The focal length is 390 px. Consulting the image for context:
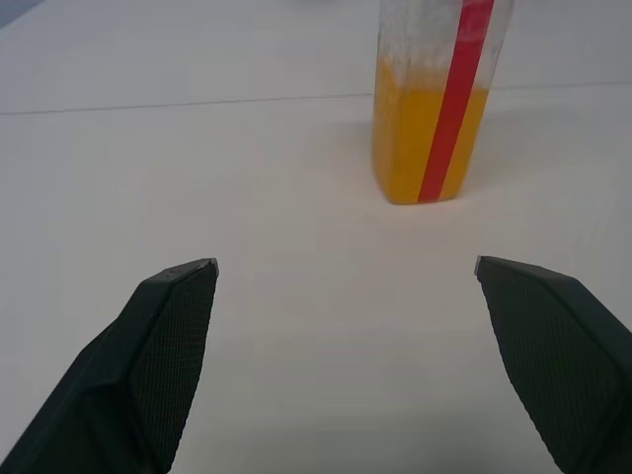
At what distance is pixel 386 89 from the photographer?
181mm

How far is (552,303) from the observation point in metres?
0.073

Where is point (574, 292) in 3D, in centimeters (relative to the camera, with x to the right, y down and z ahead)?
(4.9, 1.0, 7.3)

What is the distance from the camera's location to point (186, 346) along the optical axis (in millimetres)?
79

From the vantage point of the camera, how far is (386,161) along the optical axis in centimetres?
19.3

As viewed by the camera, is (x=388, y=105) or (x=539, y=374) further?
(x=388, y=105)

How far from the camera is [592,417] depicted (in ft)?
0.205

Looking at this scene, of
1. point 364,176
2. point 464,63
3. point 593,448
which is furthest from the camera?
point 364,176

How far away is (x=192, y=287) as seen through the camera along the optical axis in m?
0.083

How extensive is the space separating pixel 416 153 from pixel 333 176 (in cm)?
5.3

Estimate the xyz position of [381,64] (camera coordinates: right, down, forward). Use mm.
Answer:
(31, -82, 182)

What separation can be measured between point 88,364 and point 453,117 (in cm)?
16.4

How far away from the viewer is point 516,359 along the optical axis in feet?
0.276

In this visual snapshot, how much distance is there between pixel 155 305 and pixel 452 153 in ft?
0.510

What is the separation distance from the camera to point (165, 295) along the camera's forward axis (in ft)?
0.238

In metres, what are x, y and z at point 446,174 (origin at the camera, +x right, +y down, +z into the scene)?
(0.064, -0.032, 0.191)

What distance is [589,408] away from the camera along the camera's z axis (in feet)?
0.208

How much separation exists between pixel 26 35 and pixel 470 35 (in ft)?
1.557

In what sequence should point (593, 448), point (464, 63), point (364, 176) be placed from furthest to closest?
1. point (364, 176)
2. point (464, 63)
3. point (593, 448)

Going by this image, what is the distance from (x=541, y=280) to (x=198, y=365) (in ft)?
0.244

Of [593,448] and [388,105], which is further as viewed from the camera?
[388,105]

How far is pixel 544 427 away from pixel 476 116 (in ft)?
0.446

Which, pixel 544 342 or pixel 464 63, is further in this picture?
pixel 464 63
